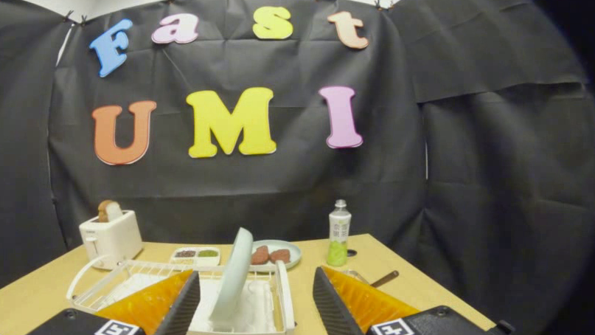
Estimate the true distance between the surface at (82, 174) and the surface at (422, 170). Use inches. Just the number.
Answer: 61.4
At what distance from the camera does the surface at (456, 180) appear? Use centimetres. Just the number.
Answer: 85.7
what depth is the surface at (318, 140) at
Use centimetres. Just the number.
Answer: 95.9
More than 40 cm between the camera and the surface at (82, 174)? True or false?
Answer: true
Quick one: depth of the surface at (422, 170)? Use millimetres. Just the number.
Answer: 1026
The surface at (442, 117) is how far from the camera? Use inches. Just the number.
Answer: 35.9
